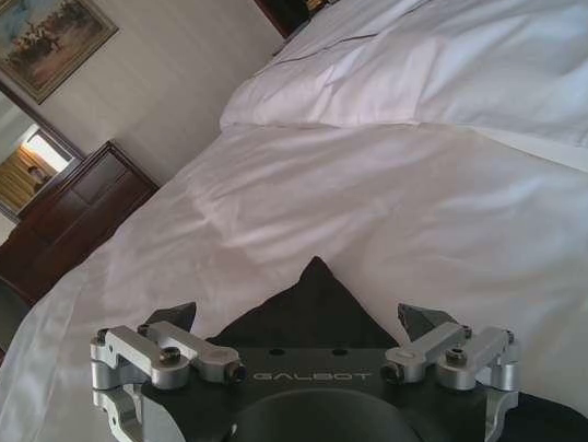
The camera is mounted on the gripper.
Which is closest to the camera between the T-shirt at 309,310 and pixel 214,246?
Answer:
The T-shirt at 309,310 is closest.
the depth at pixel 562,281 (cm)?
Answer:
Estimated at 25.3 cm.
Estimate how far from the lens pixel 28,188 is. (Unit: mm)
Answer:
About 3074 mm from the camera.
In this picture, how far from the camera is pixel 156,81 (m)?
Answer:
Estimated at 3.263 m.
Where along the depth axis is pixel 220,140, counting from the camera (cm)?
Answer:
Around 146.5 cm.
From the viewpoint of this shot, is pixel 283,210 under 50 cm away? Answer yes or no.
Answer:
no
